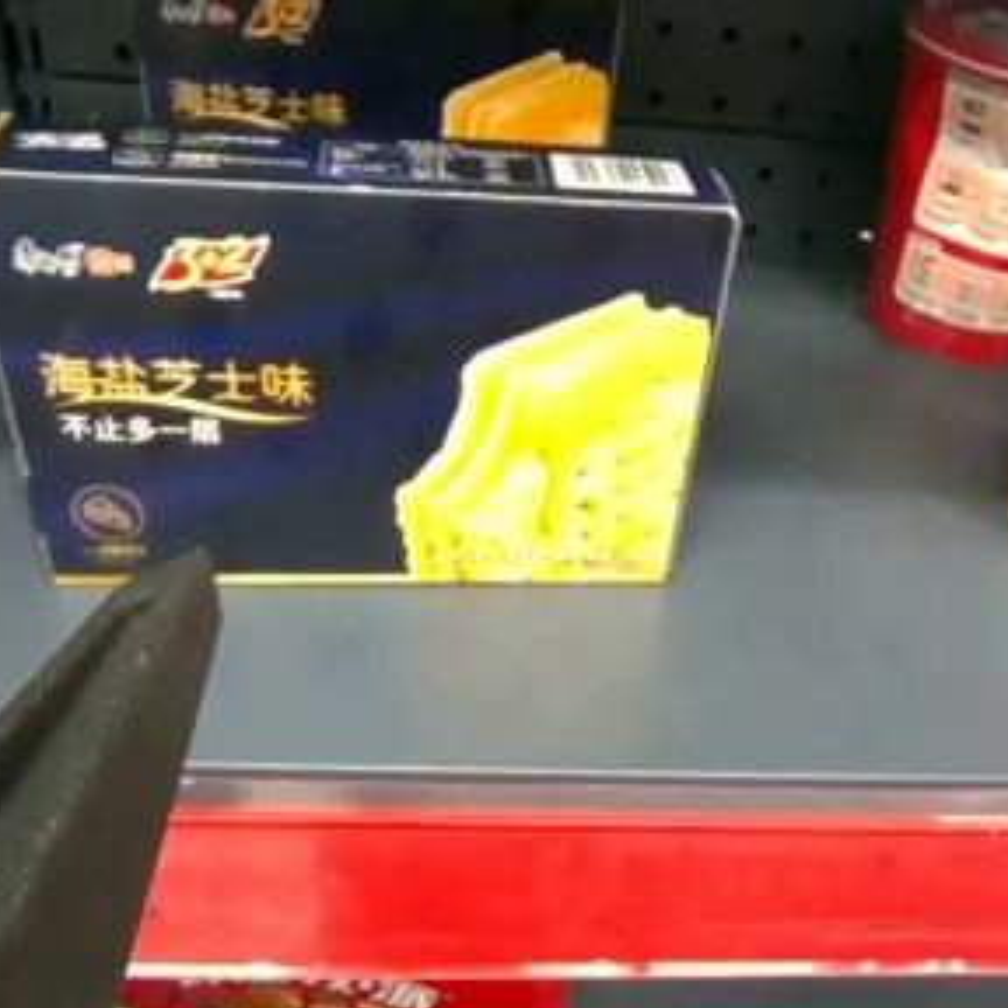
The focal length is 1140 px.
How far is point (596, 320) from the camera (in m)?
0.25
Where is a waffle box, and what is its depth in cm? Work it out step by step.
Location: (358, 344)
Endpoints: (326, 583), (347, 142)
Size in the image = √((347 − 326)² + (583 − 142)²) = 441 px
Real size ≈ 10.4 cm
Depth = focal length × real size ÷ size in the image = 1140 × 10.4 ÷ 441 = 26.9 cm
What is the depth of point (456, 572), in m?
0.29
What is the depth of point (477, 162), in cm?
24.3
